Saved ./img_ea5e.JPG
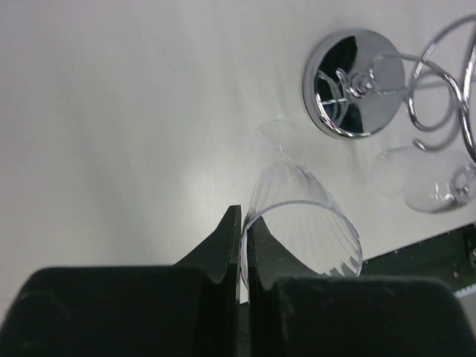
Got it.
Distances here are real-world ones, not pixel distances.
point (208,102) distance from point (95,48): 14.4 cm
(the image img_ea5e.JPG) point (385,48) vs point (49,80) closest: point (49,80)
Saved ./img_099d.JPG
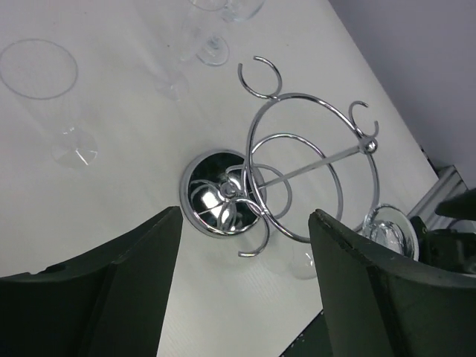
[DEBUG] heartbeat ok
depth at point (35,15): 43.4 cm
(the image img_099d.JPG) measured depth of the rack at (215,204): 46.0 cm
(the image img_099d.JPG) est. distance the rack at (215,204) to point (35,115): 28.8 cm
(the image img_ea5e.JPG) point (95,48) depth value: 33.8 cm
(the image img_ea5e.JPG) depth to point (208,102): 37.3 cm
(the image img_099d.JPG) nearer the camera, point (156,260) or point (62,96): point (156,260)
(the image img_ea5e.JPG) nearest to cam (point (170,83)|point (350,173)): point (170,83)
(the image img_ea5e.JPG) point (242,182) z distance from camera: 40.0 cm
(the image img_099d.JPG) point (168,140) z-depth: 47.1 cm
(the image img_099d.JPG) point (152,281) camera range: 10.8 cm
